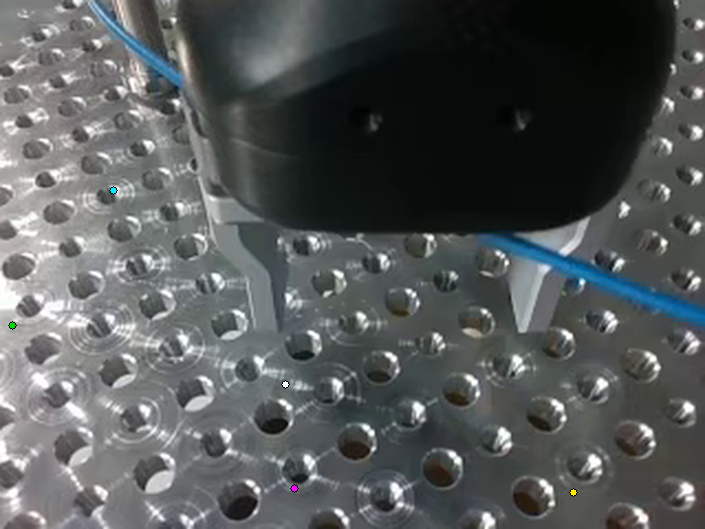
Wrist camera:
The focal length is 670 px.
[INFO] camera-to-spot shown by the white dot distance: 0.161 metres
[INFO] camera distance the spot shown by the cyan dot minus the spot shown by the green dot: 0.028 metres
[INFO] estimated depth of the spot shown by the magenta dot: 0.146 metres
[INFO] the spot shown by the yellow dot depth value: 0.146 metres
